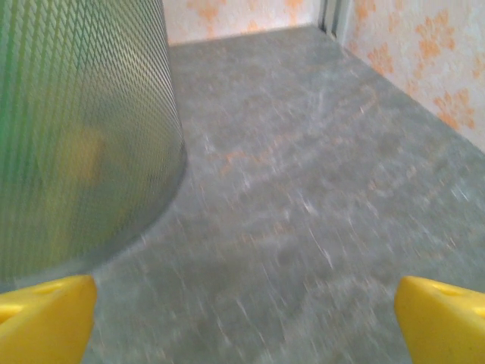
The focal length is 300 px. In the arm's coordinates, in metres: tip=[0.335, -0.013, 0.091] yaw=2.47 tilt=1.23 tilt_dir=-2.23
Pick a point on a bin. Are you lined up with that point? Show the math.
Bin: pixel (84, 128)
Where the gripper would land, going straight down: (255, 357)
Offset right in the image ≈ -0.071 m
Offset up in the image ≈ 0.068 m
Image right, in the arm's axes = (cos(yaw), sin(yaw)) = (cos(2.47), sin(2.47)) = (-0.783, 0.622)
Image up, in the arm's axes = (-sin(yaw), cos(yaw)) = (-0.622, -0.783)
Move = offset right · image right + offset up · image up = -0.071 · (-0.783, 0.622) + 0.068 · (-0.622, -0.783) = (0.013, -0.097) m
New position = tip + move = (0.335, -0.013) + (0.013, -0.097) = (0.348, -0.110) m
Length of the move = √(0.013² + (-0.097)²) = 0.098 m
Lined up (within 0.02 m)? 0.098 ≥ 0.02, so no
